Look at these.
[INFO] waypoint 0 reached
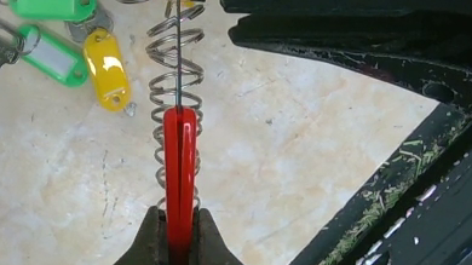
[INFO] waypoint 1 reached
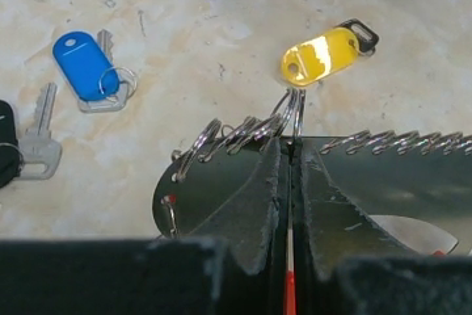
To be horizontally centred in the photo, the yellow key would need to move left.
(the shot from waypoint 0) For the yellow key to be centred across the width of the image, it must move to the right.
